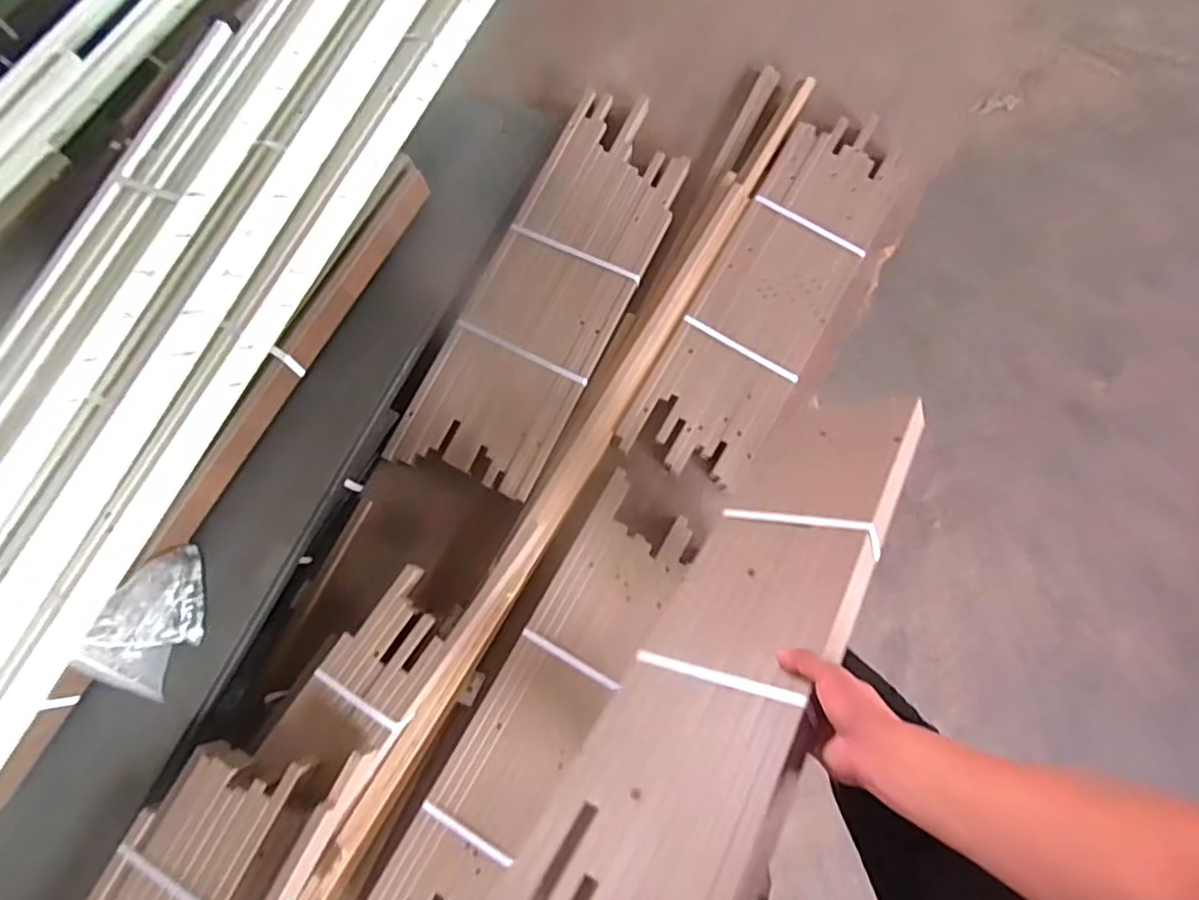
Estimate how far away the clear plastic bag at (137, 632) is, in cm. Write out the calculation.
Endpoints: (195, 544), (105, 684)
Physical size: about 25.7 cm
Size in the image = sqrt((195 - 105)^2 + (684 - 544)^2) = 166 px
Focal length: about 630 px
Distance from the camera = focal length * physical size / size in the image = 630 * 25.7 / 166 = 97.5 cm
